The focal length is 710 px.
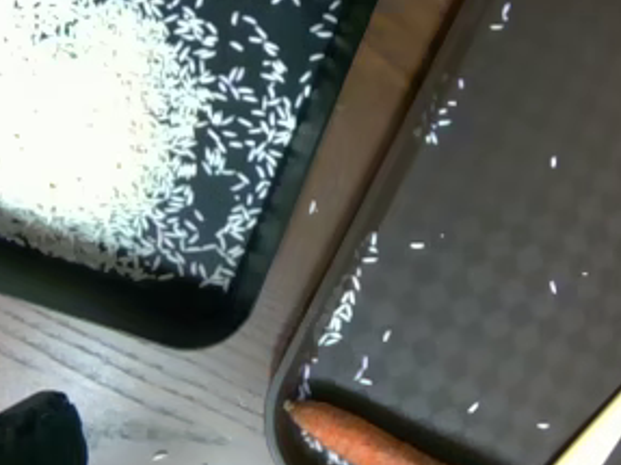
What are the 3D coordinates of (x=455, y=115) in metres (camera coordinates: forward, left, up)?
(0.322, -0.068, 0.055)

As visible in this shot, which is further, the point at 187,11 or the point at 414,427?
the point at 414,427

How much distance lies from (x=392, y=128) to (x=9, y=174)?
166 mm

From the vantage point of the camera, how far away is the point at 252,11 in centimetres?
31.1

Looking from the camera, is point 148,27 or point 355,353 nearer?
point 148,27

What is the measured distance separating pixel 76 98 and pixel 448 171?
0.167m

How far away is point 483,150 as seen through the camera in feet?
1.066

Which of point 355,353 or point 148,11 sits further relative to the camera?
point 355,353

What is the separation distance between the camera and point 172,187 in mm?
319

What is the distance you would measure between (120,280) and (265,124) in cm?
9.3

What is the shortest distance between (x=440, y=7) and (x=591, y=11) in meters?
0.076

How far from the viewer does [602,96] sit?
325mm

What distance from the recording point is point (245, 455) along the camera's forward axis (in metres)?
0.339

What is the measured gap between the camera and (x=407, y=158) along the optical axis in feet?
1.060

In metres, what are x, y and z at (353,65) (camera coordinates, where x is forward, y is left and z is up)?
(0.318, -0.020, 0.076)

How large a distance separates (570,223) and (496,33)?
10.0cm

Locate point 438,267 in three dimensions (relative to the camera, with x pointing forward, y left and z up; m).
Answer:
(0.331, -0.061, -0.016)

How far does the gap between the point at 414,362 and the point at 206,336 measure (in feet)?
0.318

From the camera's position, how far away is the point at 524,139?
0.325 metres

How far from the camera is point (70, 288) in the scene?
31.8 cm

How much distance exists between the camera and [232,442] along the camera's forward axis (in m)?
0.338
